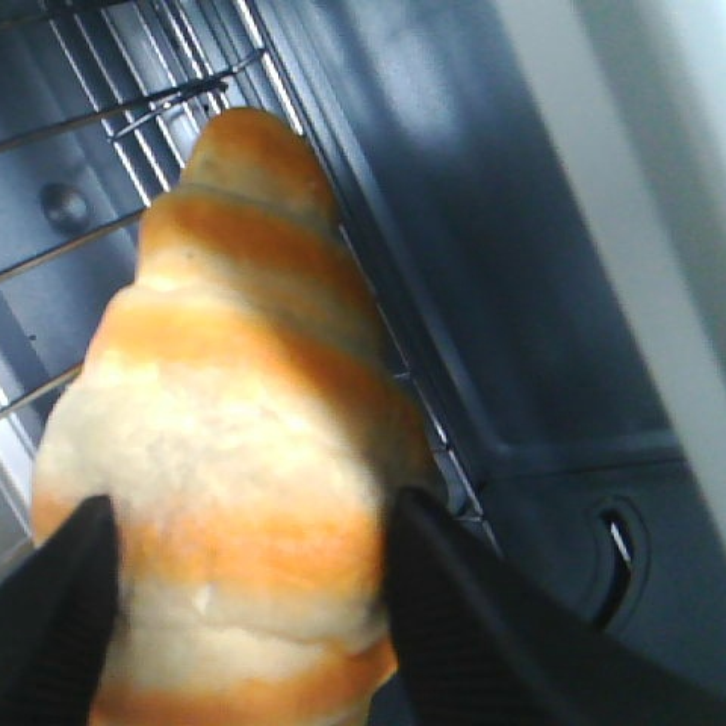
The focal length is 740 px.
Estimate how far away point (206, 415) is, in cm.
11.6
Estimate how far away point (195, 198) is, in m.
0.14
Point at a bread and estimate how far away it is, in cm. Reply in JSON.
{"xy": [235, 412], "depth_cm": 11.6}
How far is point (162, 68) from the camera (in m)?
0.25
